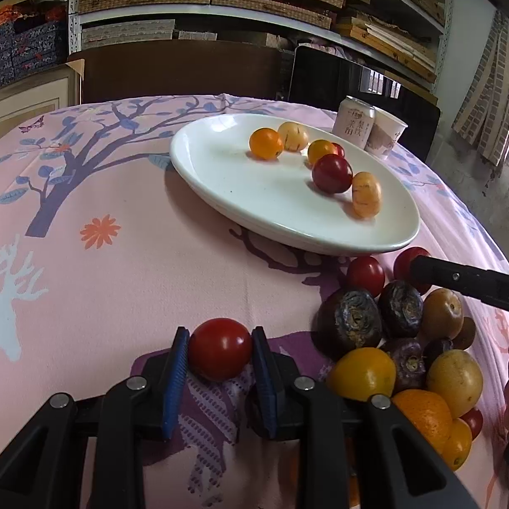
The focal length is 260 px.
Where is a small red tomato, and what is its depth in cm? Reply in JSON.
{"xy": [220, 348], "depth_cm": 10.8}
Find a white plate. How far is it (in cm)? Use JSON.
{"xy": [223, 181], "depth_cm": 22.2}
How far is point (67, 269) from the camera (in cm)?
15.3
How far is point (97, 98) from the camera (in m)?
0.792
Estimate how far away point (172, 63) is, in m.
0.763
